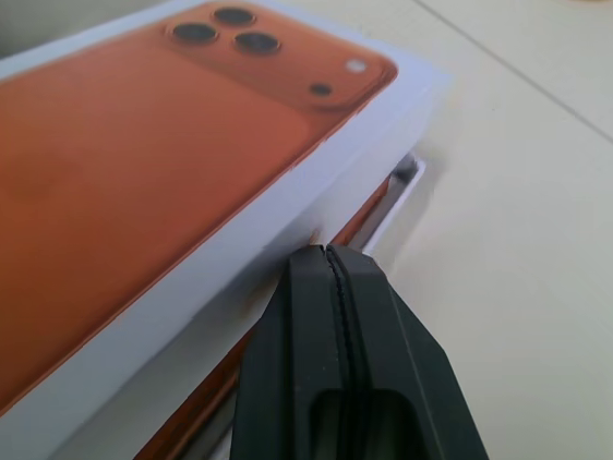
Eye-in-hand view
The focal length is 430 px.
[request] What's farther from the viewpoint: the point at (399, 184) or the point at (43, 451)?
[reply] Probably the point at (399, 184).
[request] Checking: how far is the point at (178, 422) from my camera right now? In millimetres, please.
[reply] It's 86 mm away.
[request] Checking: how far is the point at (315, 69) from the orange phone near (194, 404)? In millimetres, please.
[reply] About 93 mm, straight-line.
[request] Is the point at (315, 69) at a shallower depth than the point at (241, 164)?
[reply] no
